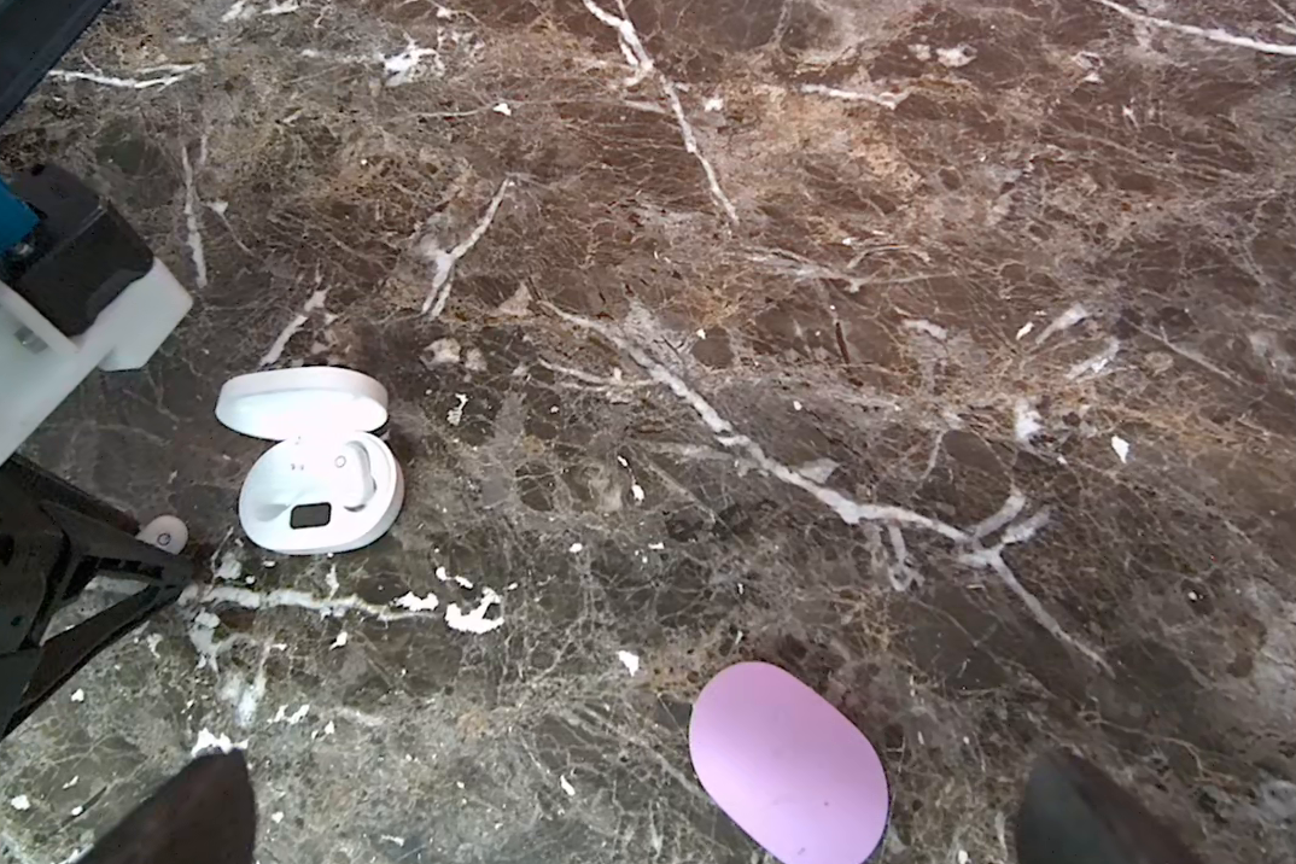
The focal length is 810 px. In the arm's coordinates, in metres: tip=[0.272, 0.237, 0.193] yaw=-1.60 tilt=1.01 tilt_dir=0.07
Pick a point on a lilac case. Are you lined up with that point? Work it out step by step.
Lilac case: at (787, 768)
Spot straight below the gripper: (710, 825)
Error right in the image: about 0.024 m
Error up in the image: about 0.013 m
Image right, in the arm's axes = (cos(yaw), sin(yaw)) = (cos(-1.60), sin(-1.60)) = (-0.029, -1.000)
Image up, in the arm's axes = (-sin(yaw), cos(yaw)) = (1.000, -0.029)
Move = error right * image right + error up * image up = 0.024 * (-0.029, -1.000) + 0.013 * (1.000, -0.029) = (0.012, -0.024) m
Goal = tip + move = (0.272, 0.237) + (0.012, -0.024) = (0.284, 0.213) m
Distance to move = sqrt(0.012^2 + (-0.024)^2) = 0.027 m
Lined up (within 0.02 m)? 0.027 >= 0.02, so no
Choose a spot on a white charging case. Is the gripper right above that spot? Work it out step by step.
White charging case: at (320, 501)
Spot straight below the gripper: (710, 825)
Error right in the image: about -0.134 m
Error up in the image: about 0.096 m
Image right, in the arm's axes = (cos(yaw), sin(yaw)) = (cos(-1.60), sin(-1.60)) = (-0.029, -1.000)
Image up, in the arm's axes = (-sin(yaw), cos(yaw)) = (1.000, -0.029)
Move = error right * image right + error up * image up = -0.134 * (-0.029, -1.000) + 0.096 * (1.000, -0.029) = (0.100, 0.131) m
Goal = tip + move = (0.272, 0.237) + (0.100, 0.131) = (0.372, 0.368) m
Distance to move = sqrt(0.100^2 + 0.131^2) = 0.165 m
Lined up (within 0.02 m)? 0.165 >= 0.02, so no
